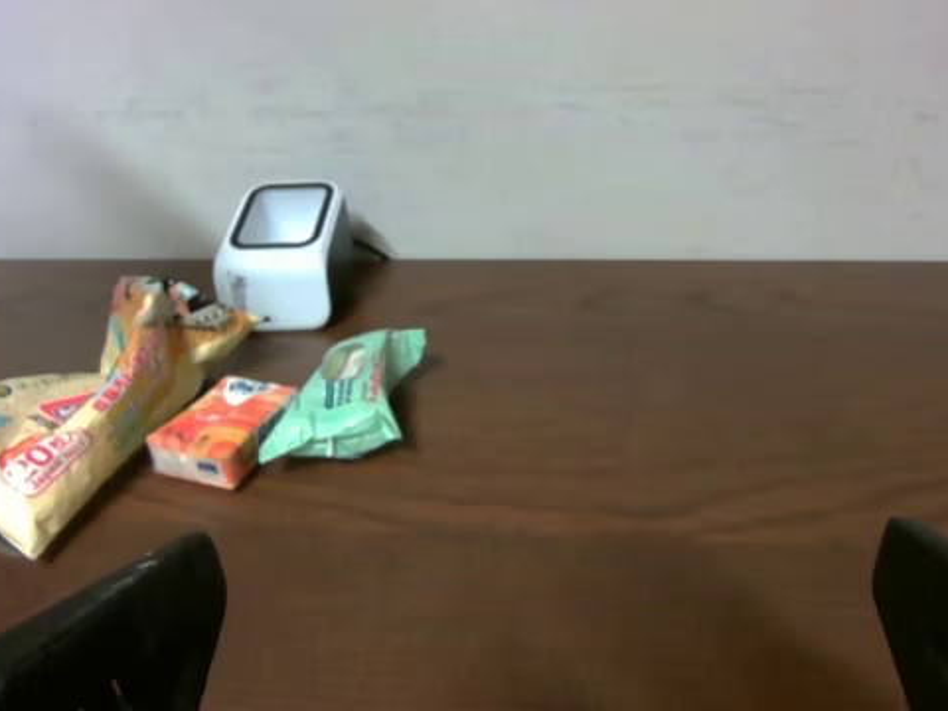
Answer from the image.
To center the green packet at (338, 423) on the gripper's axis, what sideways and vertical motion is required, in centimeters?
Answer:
left by 11; down by 11
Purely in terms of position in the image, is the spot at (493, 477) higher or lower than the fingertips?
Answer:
higher
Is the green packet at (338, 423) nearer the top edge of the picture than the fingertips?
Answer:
yes
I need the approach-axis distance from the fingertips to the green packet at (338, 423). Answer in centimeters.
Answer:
23
